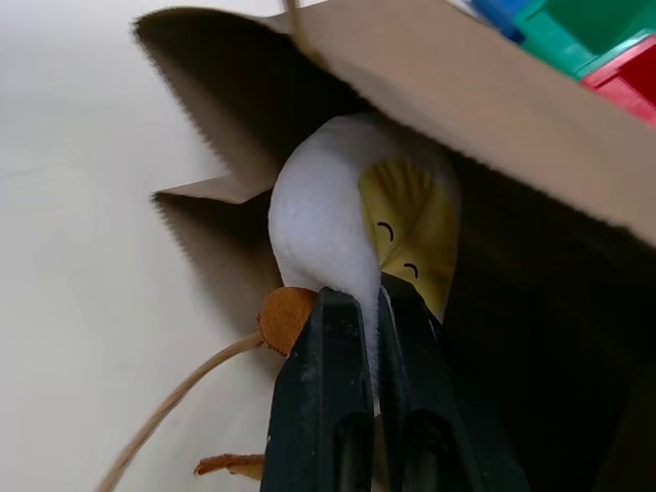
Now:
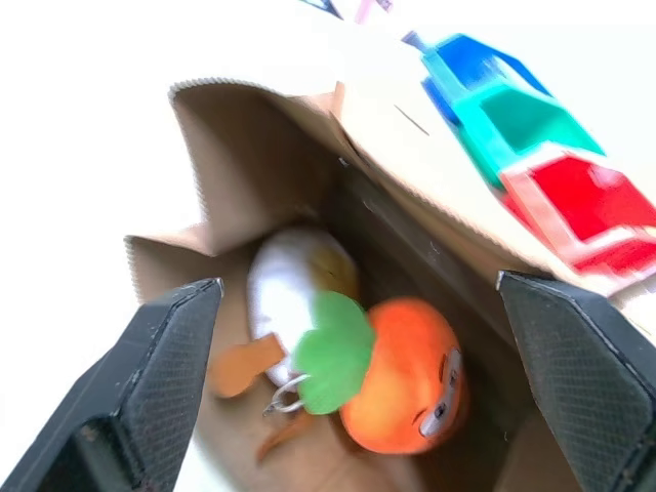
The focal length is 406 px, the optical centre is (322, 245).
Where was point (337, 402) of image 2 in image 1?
moved
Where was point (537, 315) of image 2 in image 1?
on the gripper
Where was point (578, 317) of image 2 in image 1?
on the gripper
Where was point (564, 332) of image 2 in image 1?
on the gripper
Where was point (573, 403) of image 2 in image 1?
on the gripper
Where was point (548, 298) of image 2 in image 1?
on the gripper
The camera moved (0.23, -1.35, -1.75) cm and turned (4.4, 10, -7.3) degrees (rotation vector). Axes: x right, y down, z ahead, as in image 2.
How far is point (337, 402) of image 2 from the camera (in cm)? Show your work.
Same point in image 1: it moved, so can't triangulate
Depth ≈ 16.6 cm
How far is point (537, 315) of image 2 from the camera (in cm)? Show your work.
Same point in image 1: it moves with the camera, so can't triangulate
Depth ≈ 8.4 cm
